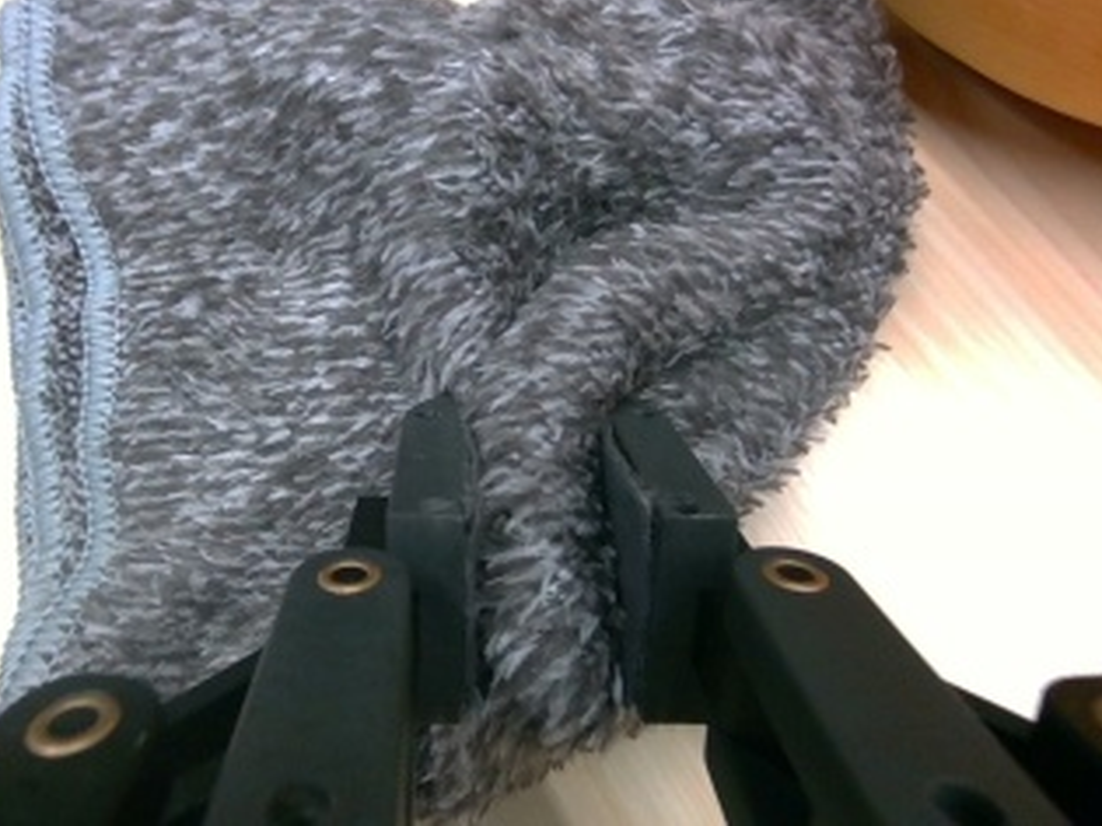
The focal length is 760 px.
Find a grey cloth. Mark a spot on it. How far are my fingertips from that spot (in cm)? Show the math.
Where the fingertips would meet: at (524, 450), depth ≈ 11.2 cm
Grey cloth: at (540, 201), depth ≈ 11.0 cm
Ahead = object depth - fingertip depth = 11.0 - 11.2 = -0.2 cm
Right of the fingertips ≈ 0.2 cm
Down from the fingertips ≈ -3.6 cm
Distance = √(ahead² + right² + down²) = √((-0.2)² + 0.2² + (-3.6)²) = 3.6 cm
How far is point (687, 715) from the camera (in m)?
0.077
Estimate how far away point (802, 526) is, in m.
0.106
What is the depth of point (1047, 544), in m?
0.116
